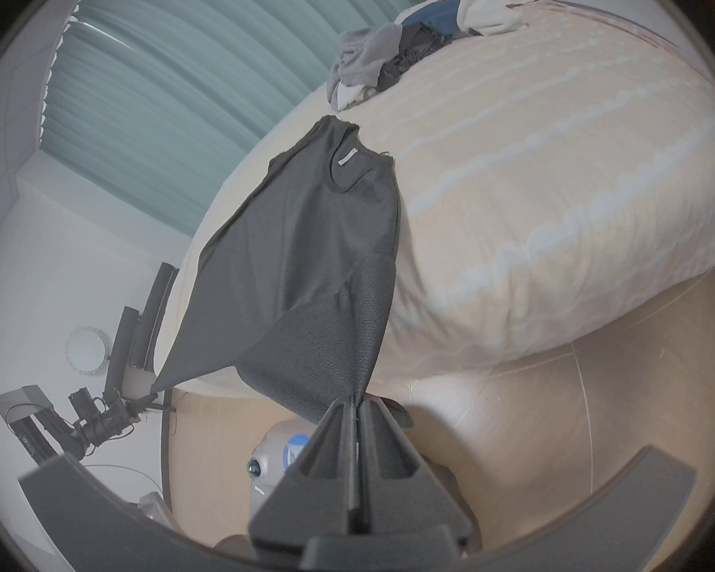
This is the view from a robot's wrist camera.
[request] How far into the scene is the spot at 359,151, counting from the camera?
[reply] Measured from the camera, the spot at 359,151 is 25.4 cm away.
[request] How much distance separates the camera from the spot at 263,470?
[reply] From where the picture was taken, the spot at 263,470 is about 33.7 cm away.
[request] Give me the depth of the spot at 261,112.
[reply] Relative to the camera, the spot at 261,112 sits at a depth of 122.2 cm.
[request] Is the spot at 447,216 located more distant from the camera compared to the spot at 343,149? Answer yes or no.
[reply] no
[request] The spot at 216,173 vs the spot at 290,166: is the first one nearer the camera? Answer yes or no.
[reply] no
